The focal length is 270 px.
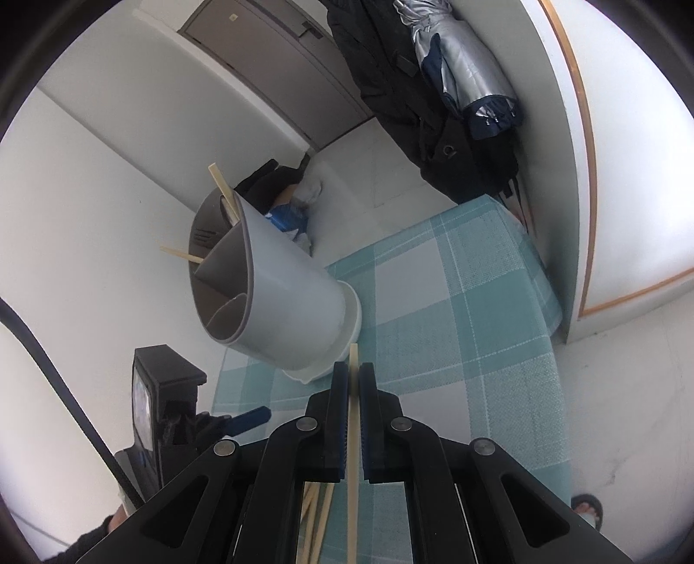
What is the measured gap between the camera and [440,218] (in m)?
0.26

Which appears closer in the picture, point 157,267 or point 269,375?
point 269,375

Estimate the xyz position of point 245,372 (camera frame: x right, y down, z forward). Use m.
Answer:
(-0.156, 0.102, 0.350)

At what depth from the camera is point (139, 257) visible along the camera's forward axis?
87.4 cm

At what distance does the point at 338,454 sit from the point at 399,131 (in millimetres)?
399

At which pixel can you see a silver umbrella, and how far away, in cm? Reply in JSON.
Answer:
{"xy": [456, 87], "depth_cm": 19.6}

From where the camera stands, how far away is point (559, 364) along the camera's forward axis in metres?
0.43

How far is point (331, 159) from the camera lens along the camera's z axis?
75.58 inches

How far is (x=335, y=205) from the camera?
141.4cm

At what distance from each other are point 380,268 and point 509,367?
0.17 m

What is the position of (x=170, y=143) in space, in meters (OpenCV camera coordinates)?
(-1.085, -0.923, 1.087)

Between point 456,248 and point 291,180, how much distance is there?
4.549 ft

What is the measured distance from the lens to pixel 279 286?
19.0 cm

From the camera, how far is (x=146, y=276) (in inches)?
35.16

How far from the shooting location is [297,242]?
123.6cm

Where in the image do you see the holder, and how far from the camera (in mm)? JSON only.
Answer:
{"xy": [282, 303], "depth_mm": 193}

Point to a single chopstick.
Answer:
(352, 455)

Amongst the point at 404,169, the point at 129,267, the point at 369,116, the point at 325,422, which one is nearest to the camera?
the point at 325,422

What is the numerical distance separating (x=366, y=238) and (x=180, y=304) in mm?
871

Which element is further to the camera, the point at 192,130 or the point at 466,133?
the point at 192,130
